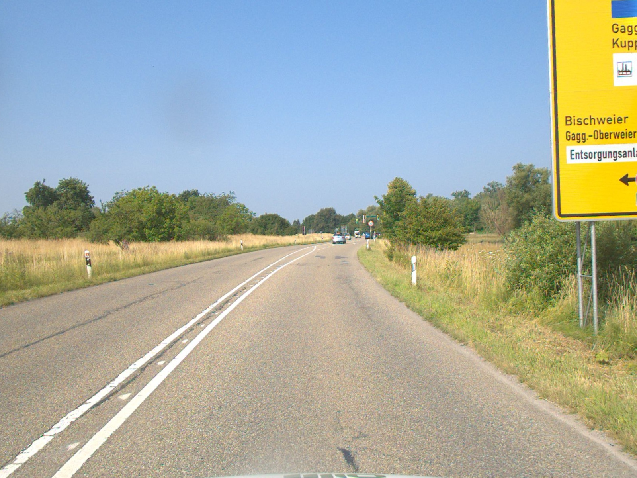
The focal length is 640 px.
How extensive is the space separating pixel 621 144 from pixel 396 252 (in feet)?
83.9

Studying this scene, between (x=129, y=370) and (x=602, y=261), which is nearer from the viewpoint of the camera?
(x=129, y=370)

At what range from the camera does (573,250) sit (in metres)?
13.0

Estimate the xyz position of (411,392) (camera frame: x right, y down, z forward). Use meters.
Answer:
(0.95, 1.50, 6.60)

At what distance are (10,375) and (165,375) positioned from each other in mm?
1701

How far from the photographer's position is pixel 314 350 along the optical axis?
8832 mm

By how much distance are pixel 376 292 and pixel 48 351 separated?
11674 mm

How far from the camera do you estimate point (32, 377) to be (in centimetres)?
703

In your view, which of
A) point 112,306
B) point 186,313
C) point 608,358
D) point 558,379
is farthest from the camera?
point 112,306

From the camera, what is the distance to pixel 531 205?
10.0 metres

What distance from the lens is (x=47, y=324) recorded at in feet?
35.8

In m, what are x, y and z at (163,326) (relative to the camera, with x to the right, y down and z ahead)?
(-2.64, 1.42, 10.83)

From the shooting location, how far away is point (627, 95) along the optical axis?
10048 mm

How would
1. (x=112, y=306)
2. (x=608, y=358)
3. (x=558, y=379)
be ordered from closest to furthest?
(x=558, y=379), (x=608, y=358), (x=112, y=306)

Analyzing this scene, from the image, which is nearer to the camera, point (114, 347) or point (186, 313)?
point (114, 347)

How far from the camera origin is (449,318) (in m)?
11.6

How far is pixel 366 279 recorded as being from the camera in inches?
949

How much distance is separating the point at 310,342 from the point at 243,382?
8.71 ft

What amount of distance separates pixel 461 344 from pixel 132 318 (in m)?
5.98

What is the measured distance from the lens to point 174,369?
7.45 m

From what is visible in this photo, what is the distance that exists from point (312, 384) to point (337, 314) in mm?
6358

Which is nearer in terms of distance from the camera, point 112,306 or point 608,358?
point 608,358

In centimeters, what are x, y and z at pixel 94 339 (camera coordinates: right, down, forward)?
(-329, 141, 934)
